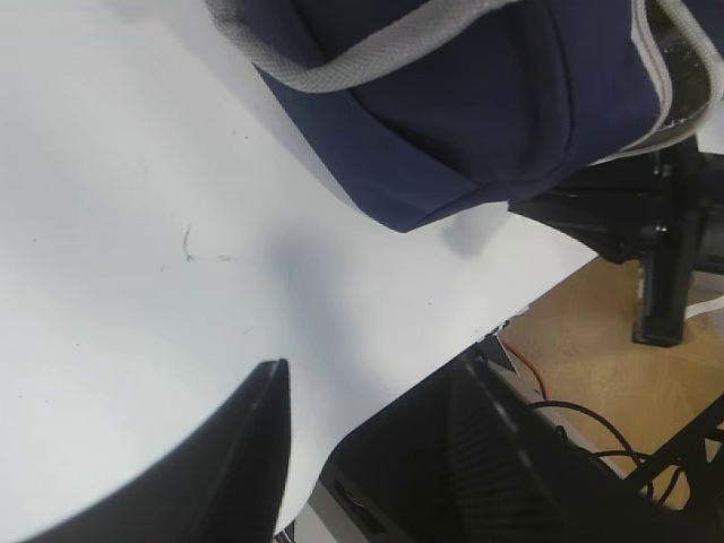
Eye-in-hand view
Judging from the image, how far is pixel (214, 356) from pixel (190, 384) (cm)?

2.1

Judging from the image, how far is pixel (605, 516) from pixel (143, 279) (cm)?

30.9

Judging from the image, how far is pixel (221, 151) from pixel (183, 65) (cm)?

5.4

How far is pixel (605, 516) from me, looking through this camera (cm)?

6.5

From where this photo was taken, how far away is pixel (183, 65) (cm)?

33.5

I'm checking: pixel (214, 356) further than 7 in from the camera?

Yes.

